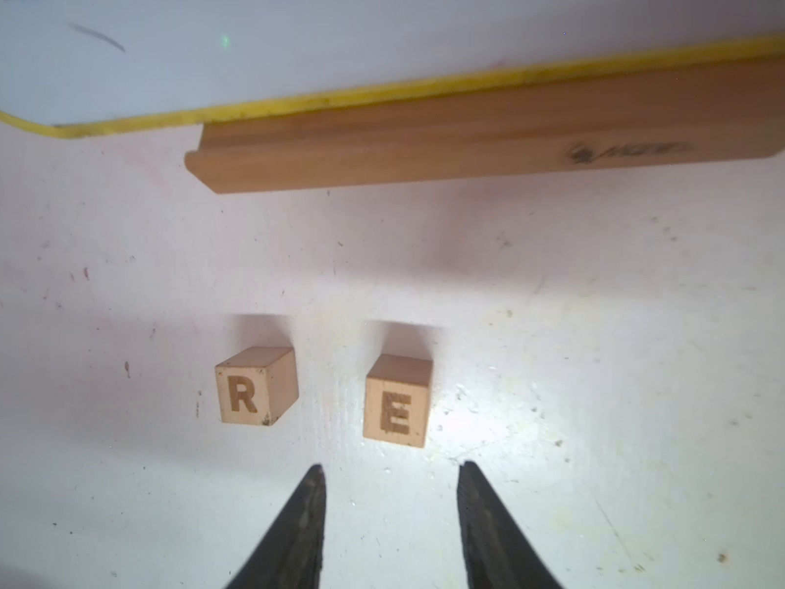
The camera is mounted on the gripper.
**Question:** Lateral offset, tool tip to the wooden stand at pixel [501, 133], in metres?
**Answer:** 0.031 to the right

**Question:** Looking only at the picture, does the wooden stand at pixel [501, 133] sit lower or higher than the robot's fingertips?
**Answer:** higher

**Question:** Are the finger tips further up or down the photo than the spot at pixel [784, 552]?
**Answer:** up

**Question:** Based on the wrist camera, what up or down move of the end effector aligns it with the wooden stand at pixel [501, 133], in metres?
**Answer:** 0.084 up

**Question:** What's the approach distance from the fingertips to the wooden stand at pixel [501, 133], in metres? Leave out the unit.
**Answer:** 0.049

